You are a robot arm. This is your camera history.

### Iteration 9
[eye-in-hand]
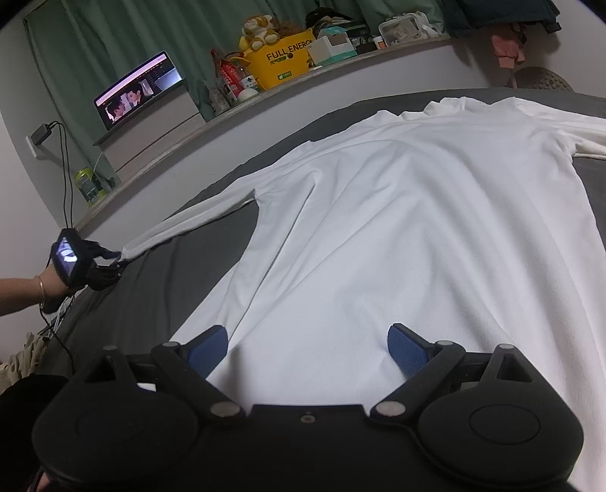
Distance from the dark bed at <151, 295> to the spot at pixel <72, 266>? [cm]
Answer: The spot at pixel <72, 266> and the dark bed at <151, 295> are 23.0 centimeters apart.

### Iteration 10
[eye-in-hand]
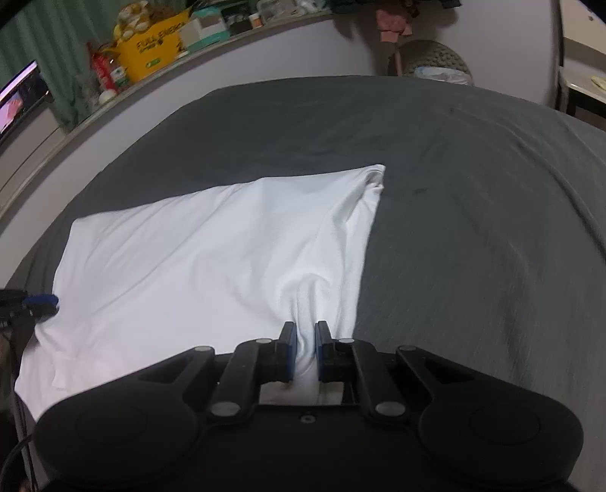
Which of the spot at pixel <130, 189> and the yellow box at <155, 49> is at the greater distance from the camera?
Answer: Of the spot at pixel <130, 189> and the yellow box at <155, 49>, the one with the larger depth is the yellow box at <155, 49>.
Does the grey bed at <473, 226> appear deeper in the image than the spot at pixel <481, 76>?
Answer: Nope.
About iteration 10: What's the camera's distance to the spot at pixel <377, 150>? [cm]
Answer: As far as I can tell, the spot at pixel <377, 150> is 27.4 centimeters from the camera.
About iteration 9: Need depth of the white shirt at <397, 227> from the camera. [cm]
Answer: Along the camera's viewing axis, the white shirt at <397, 227> is 21.4 centimeters out.
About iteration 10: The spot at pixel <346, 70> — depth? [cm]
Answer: The camera sees the spot at pixel <346, 70> at a depth of 120.6 centimeters.
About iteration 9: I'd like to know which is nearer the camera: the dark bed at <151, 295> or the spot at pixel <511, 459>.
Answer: Between the dark bed at <151, 295> and the spot at pixel <511, 459>, the one closer to the camera is the spot at pixel <511, 459>.
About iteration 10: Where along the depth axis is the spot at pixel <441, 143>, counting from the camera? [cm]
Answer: The distance from the camera to the spot at pixel <441, 143> is 25.7 centimeters.
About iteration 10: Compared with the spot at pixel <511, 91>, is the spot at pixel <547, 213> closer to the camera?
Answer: Yep.
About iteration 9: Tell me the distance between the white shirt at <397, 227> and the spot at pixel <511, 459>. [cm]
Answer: Measured in 3D, the distance from the white shirt at <397, 227> to the spot at pixel <511, 459> is 19.5 centimeters.
